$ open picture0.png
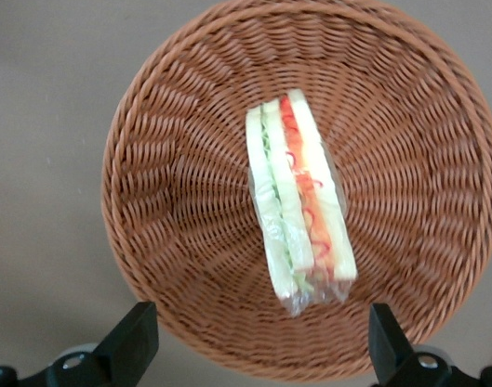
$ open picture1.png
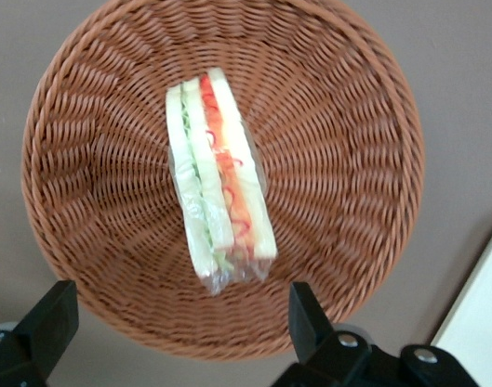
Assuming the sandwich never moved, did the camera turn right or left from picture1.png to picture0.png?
left
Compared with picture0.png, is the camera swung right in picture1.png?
yes
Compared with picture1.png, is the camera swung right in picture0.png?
no
